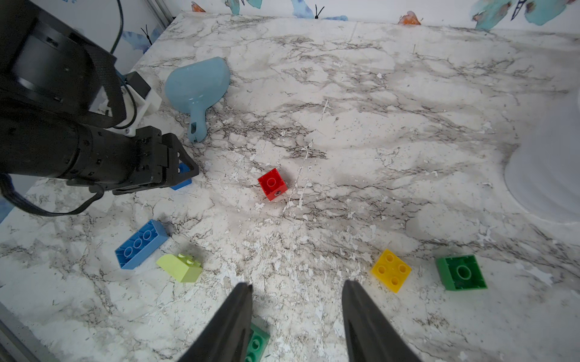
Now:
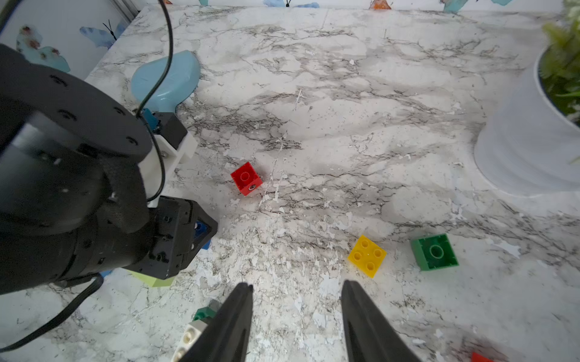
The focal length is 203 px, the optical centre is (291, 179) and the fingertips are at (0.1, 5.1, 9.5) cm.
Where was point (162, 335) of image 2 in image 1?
[186, 329]
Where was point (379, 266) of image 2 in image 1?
[403, 282]
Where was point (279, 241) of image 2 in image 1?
[302, 248]
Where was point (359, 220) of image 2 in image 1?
[383, 234]
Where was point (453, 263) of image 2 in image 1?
[481, 286]
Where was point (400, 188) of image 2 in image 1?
[426, 205]
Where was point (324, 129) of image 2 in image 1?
[349, 141]
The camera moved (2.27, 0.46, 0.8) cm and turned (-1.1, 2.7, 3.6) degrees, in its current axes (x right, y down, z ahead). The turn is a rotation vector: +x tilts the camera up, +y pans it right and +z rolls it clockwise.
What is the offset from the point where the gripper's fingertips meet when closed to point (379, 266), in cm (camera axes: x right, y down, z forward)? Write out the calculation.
Same point in image 1: (403, 282)
Lens distortion: small
Corrected for the turn = (403, 282) rotated by (1.1, -2.7, -3.6) degrees = (396, 268)
Shift in x = 396 − 379 = 17 px
Pixels from centre = 396 − 291 = 105 px
Depth = (focal length × move right − pixels from centre × move ahead) / shift = (203 × 2.27 − 105 × 0.8) / 17 = (460.81 − 84) / 17 = 376.81 / 17 = 22.2 cm
Right of the camera ≈ 9.6 cm
Down from the camera ≈ 8.8 cm
From the fingertips = (right, down, depth) − fingertips = (9.6, 8.8, 22.2) − (0.1, 5.1, 9.5) = (9.5, 3.7, 12.7) cm
Is that point where the fingertips would close? no
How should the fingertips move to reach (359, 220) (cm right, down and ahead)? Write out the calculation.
Same point in image 1: (383, 234)
Lens distortion: small
Corrected for the turn = (383, 234) rotated by (1.1, -2.7, -3.6) degrees = (374, 223)
Shift in x = 374 − 359 = 15 px
Pixels from centre = 374 − 291 = 83 px
Depth = (focal length × move right − pixels from centre × move ahead) / shift = (203 × 2.27 − 83 × 0.8) / 15 = (460.81 − 66.4) / 15 = 394.41 / 15 = 26.3 cm
Right of the camera ≈ 8.8 cm
Down from the camera ≈ 4.9 cm
From the fingertips = (right, down, depth) − fingertips = (8.8, 4.9, 26.3) − (0.1, 5.1, 9.5) = (8.7, -0.2, 16.8) cm
Is that point where the fingertips would close? no
